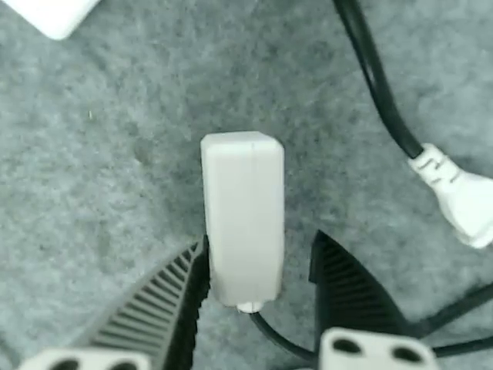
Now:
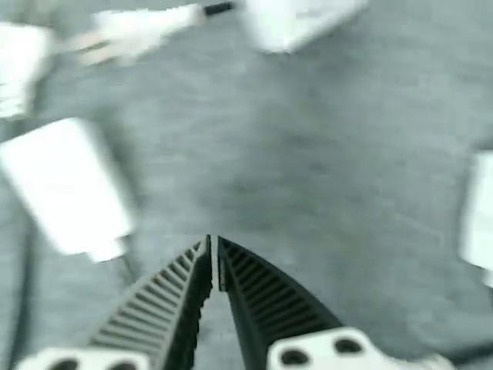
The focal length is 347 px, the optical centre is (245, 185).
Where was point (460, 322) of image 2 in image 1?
hidden
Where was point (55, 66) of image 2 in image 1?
out of view
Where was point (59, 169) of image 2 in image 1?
out of view
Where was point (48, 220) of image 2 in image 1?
out of view
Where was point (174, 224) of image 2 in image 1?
[26, 283]
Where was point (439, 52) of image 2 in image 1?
out of view
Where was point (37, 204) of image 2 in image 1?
out of view
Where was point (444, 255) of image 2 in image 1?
[359, 239]
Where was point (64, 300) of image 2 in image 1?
out of view
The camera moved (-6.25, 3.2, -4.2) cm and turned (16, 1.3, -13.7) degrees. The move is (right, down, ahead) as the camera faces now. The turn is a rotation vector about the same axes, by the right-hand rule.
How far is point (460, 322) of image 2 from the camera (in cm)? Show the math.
Match in image 1: hidden, so can't triangulate
Depth by eye ≈ 16.0 cm
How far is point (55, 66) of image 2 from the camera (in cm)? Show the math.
Match in image 1: out of view, so can't triangulate
Depth by eye ≈ 15.9 cm
